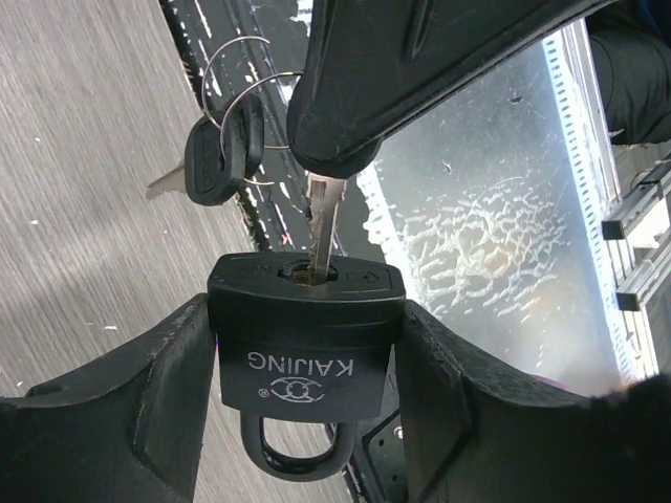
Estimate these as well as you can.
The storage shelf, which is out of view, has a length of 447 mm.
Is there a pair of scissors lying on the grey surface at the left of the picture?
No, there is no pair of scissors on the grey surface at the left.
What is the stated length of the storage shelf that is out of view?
The stated length of the storage shelf is 447 mm.
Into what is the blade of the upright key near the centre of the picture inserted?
The blade of the key is inserted into the keyhole of the black padlock.
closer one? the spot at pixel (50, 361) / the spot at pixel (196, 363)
The closer one is the spot at pixel (196, 363).
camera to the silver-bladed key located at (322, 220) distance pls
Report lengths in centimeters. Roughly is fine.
13 cm, roughly.
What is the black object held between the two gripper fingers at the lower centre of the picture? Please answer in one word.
Padlock
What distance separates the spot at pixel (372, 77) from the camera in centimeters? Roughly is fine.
Roughly 10 cm from the viewpoint.
